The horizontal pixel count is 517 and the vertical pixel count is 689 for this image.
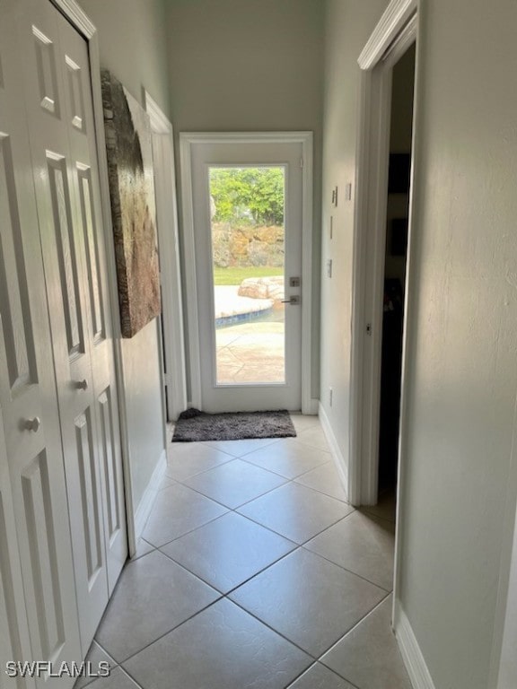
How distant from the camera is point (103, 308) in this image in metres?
1.94

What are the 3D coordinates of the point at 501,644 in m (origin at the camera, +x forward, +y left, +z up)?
(1.02, -0.50, -0.61)

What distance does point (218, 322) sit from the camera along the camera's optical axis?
12.7ft

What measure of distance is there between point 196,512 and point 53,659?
121 cm

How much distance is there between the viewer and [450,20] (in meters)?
1.26

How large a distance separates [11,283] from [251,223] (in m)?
2.68

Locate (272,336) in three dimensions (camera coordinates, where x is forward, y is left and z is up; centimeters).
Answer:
(389, -11, 6)

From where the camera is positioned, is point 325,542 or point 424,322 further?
point 325,542

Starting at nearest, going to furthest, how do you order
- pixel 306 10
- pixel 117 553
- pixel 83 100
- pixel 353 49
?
pixel 83 100 < pixel 117 553 < pixel 353 49 < pixel 306 10

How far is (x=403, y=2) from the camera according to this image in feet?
5.29

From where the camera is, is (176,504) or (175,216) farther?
(175,216)

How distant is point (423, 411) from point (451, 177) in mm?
682

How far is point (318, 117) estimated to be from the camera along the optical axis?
11.3 ft

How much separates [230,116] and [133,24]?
113cm

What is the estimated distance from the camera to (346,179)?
267 centimetres

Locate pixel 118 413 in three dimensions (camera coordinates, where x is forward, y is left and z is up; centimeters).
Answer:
(210, 59, -29)

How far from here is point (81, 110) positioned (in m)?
1.74

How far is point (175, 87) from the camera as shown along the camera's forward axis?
11.2ft

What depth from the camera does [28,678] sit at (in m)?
1.24

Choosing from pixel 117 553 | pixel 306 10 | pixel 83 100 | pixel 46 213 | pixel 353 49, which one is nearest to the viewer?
pixel 46 213

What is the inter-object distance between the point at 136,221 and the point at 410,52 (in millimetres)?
1848

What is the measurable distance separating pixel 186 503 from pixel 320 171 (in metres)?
2.40

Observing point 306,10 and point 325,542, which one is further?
point 306,10
